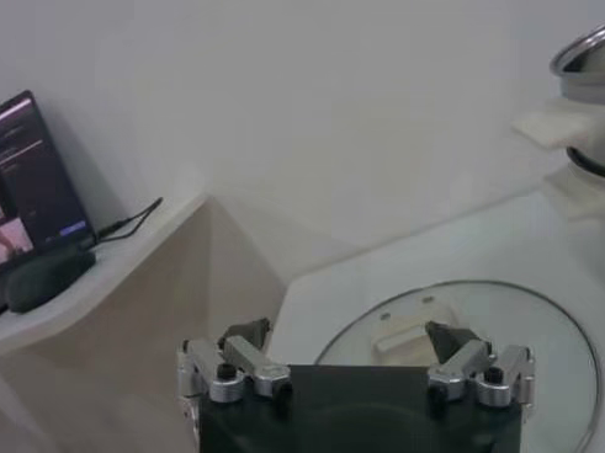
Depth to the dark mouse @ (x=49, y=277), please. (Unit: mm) ~474 millimetres
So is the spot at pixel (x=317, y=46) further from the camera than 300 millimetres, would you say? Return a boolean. true
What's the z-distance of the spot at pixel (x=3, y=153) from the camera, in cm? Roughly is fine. ~70 centimetres
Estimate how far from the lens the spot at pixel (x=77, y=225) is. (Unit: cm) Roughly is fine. ~69 centimetres
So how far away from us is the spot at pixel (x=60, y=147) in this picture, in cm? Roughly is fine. ~72 centimetres
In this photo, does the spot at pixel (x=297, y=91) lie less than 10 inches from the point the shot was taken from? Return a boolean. false
